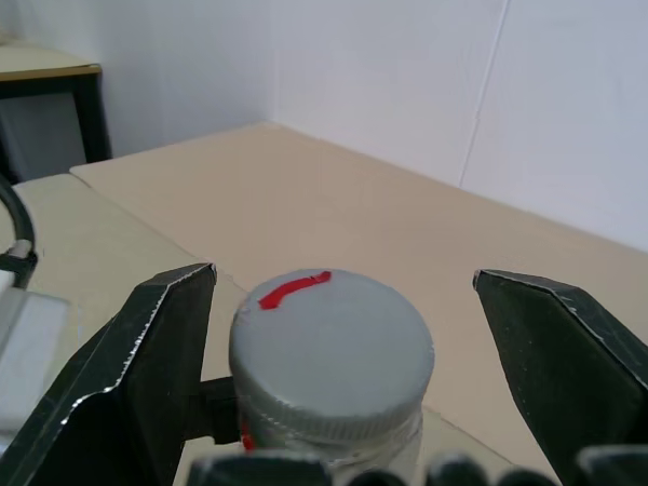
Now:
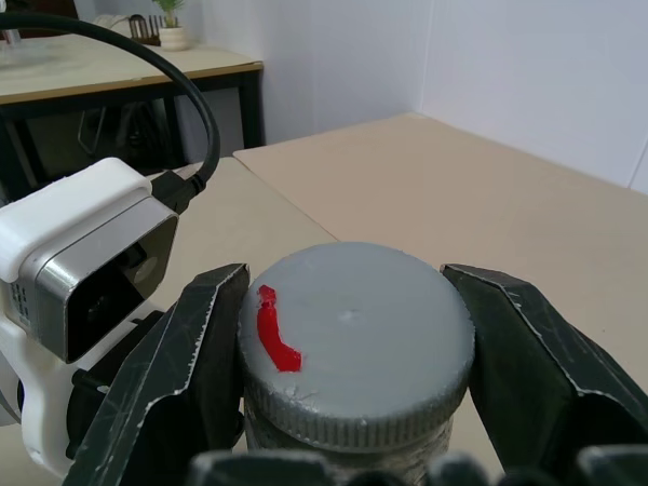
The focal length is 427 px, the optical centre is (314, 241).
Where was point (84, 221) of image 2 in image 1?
out of view
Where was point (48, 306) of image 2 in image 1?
out of view
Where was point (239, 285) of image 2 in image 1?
on the gripper
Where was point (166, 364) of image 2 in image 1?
on the gripper
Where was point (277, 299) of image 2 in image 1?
moved
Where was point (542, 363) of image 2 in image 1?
on the gripper
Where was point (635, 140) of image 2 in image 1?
[463, 148]
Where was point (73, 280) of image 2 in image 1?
out of view
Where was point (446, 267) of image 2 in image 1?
on the gripper
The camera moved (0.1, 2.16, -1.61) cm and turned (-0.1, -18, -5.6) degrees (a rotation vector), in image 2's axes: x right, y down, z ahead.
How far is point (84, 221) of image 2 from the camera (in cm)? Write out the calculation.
In image 1: out of view, so can't triangulate
Depth by eye ≈ 11.0 cm
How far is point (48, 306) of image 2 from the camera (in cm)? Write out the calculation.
In image 1: out of view, so can't triangulate
Depth by eye ≈ 10.7 cm
